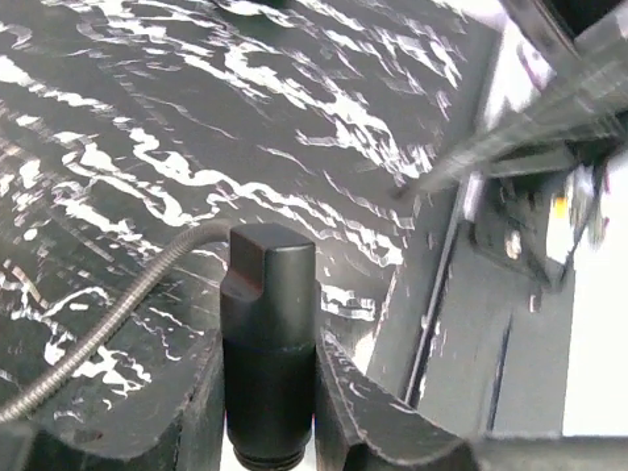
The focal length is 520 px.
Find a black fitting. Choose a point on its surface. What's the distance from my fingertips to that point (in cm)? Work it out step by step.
Where the fingertips would meet: pixel (267, 342), depth ~ 14.9 cm
Black fitting: pixel (270, 287), depth ~ 11.8 cm
Forward = object depth - fingertip depth = 11.8 - 14.9 = -3.1 cm
Right of the fingertips ~ 0.1 cm
Down from the fingertips ~ -1.7 cm
Total distance = sqrt(forward**2 + right**2 + down**2) = sqrt((-3.1)**2 + 0.1**2 + (-1.7)**2) = 3.5 cm
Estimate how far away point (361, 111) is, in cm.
49.7
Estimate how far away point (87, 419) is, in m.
0.313
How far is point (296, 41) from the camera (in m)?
0.518
